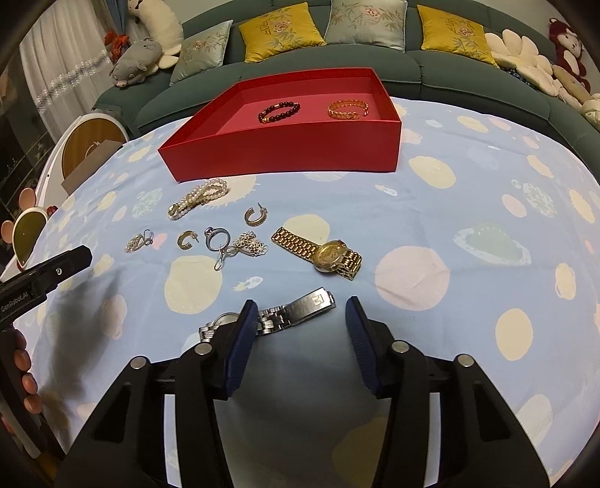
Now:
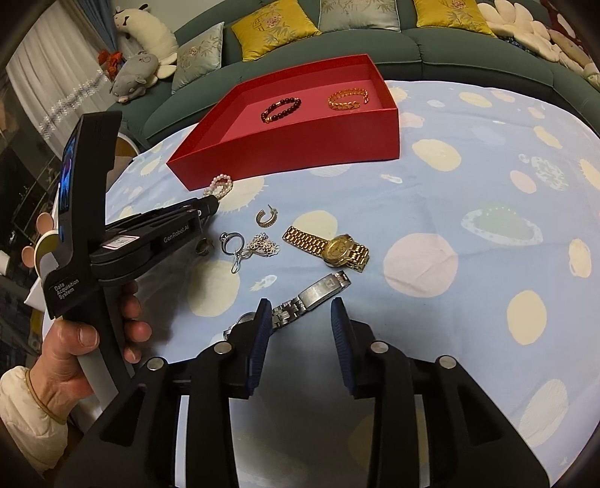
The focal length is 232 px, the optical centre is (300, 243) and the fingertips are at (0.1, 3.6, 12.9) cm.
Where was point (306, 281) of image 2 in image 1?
[293, 286]
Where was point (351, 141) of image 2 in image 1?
[348, 150]
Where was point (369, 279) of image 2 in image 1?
[359, 288]
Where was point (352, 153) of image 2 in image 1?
[348, 161]
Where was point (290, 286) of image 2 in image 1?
[276, 290]
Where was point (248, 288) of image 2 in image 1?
[230, 288]
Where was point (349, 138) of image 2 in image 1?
[347, 146]
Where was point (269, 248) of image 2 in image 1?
[256, 248]
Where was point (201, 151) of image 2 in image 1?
[194, 141]
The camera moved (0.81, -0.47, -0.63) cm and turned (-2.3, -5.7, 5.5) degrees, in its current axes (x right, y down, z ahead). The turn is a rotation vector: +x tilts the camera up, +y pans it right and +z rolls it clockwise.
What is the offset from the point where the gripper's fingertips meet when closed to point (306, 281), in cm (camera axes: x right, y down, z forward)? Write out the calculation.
In image 1: (293, 286)
Lens distortion: small
Corrected for the turn = (293, 286) rotated by (2.3, 5.7, -5.5) degrees = (320, 276)
Disparity in x = 320 - 306 = 14 px
Pixels from centre = 320 - 300 = 20 px
Depth = (focal length * move right - pixels from centre * move ahead) / disparity = (232 * 0.81 - 20 * (-0.63)) / 14 = (187.92 - (-12.6)) / 14 = 200.52 / 14 = 14.3 cm
Right of the camera = (x - centre x) * depth / focal length = (306 - 300) * 14.3 / 232 = 0.4 cm
Down from the camera = (y - centre y) * depth / focal length = (281 - 243) * 14.3 / 232 = 2.3 cm
Offset = (right, down, depth) - fingertips = (0.4, 2.3, 14.3) - (0.1, 3.6, 12.9) = (0.3, -1.3, 1.4) cm
Between the fingers? no
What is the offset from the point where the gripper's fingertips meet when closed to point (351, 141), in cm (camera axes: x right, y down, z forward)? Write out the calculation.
In image 1: (348, 150)
Lens distortion: too large to triangulate
Estimated depth ≈ 17.3 cm
Right of the camera ≈ 4.2 cm
Down from the camera ≈ -8.3 cm
Offset = (right, down, depth) - fingertips = (4.2, -8.3, 17.3) - (0.1, 3.6, 12.9) = (4.1, -11.9, 4.4) cm
Between the fingers? no
